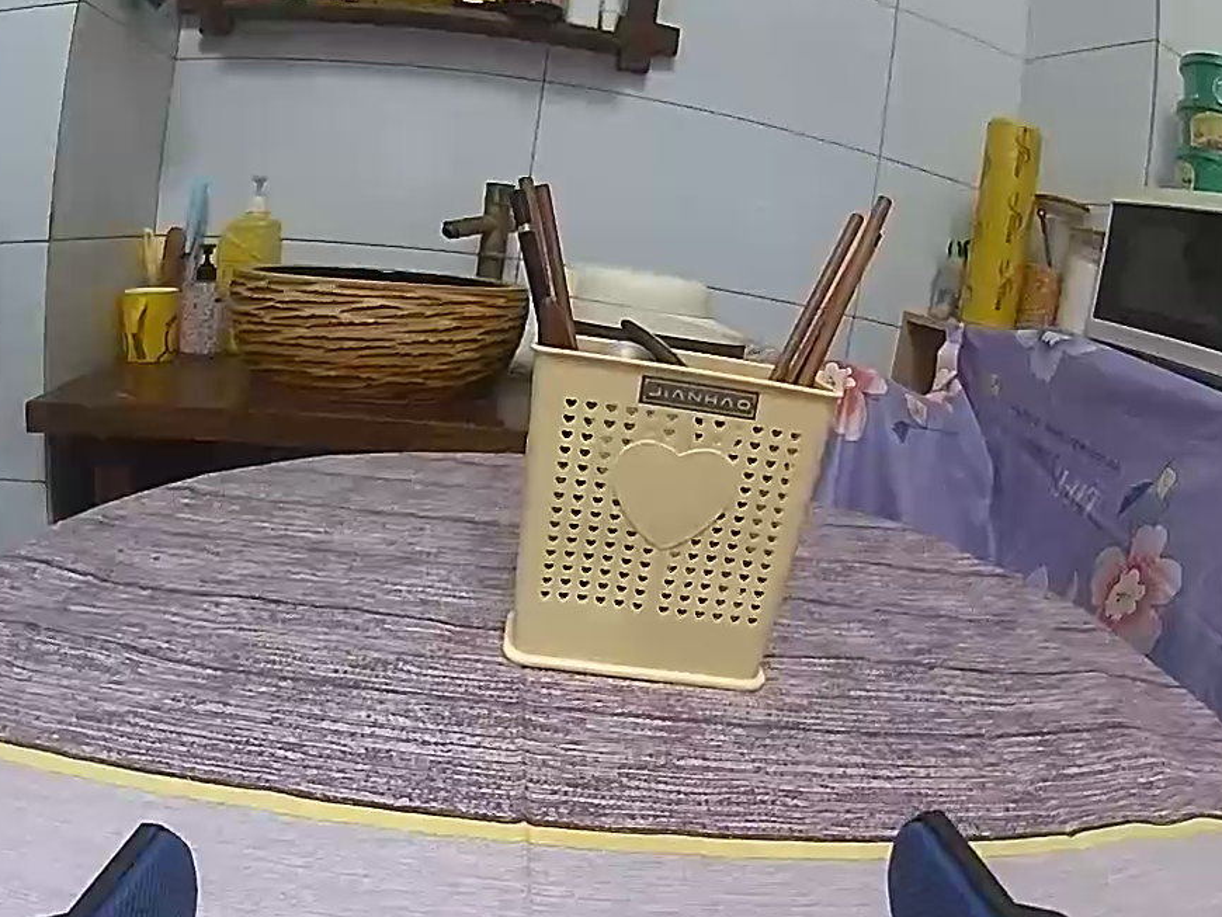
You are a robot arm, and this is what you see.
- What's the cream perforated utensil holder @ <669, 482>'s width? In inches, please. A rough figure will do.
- 5 in, roughly.
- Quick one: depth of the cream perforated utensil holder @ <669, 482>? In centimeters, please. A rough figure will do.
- I'd say 38 cm.
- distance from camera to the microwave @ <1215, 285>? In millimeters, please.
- 788 mm, roughly.
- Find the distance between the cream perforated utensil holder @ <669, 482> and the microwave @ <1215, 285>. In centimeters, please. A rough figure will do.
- My estimate is 94 cm.
